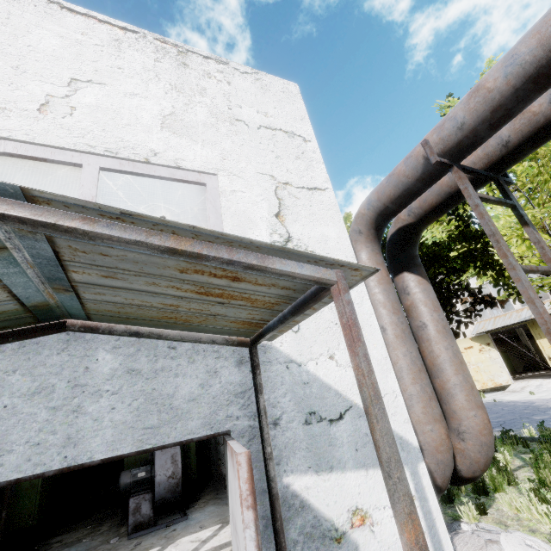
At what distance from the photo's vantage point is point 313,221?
3.86 meters

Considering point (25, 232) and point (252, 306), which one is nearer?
point (25, 232)

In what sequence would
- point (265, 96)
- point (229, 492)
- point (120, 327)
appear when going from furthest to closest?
point (265, 96)
point (120, 327)
point (229, 492)

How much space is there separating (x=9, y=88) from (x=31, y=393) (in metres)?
3.19

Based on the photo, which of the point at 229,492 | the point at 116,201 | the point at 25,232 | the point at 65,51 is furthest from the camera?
the point at 116,201

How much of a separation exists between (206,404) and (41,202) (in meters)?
1.91

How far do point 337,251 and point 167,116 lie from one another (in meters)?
2.90

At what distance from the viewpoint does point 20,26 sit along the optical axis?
3361 mm

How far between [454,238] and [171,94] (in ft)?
26.5

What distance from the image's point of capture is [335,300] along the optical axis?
56.4 inches

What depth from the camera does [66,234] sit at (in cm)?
105

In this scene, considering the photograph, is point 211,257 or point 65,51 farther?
point 65,51

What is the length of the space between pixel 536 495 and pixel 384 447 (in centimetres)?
620

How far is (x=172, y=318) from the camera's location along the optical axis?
6.94 feet

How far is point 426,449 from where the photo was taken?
3.61m

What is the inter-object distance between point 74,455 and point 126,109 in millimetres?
3677

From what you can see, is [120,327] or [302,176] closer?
[120,327]

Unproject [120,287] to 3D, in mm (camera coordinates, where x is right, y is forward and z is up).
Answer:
(-916, 1633, -69)

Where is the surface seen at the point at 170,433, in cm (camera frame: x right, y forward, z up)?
(-82, 214, -123)

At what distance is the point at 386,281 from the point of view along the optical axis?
454 centimetres

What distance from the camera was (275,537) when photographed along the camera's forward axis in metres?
2.02

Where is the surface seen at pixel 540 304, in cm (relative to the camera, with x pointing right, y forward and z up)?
(269, 279, -29)

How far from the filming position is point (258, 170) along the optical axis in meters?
3.89
